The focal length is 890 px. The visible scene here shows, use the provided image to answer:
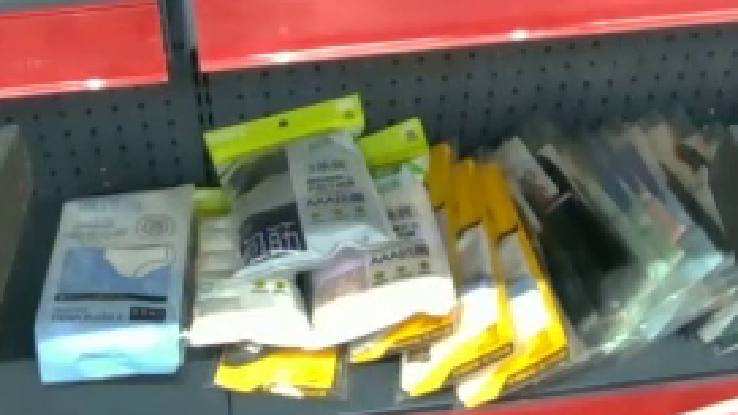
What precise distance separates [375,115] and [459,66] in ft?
0.313

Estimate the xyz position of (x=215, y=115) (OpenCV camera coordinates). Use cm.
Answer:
(-14.7, -8.9, 84.3)

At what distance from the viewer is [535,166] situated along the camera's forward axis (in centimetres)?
92.1

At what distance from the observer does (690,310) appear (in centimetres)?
82.9

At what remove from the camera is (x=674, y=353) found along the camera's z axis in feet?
2.704

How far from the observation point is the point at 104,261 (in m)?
0.774

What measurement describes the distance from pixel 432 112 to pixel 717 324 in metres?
0.331

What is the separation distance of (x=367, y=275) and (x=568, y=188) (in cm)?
26.0

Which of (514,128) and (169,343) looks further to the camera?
(514,128)

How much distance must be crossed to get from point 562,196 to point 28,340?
52.6 cm

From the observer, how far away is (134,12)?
0.397 meters

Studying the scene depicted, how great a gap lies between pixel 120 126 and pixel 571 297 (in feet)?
1.447

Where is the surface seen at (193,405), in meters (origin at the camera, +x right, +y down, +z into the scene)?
(-0.145, 0.164, 0.732)

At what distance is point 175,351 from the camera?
28.81 inches

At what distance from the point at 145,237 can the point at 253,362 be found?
0.153 meters

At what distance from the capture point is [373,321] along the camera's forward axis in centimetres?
75.3

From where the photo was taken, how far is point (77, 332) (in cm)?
71.7

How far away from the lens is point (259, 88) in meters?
0.836

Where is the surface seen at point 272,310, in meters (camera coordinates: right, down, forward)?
(-0.082, 0.088, 0.756)
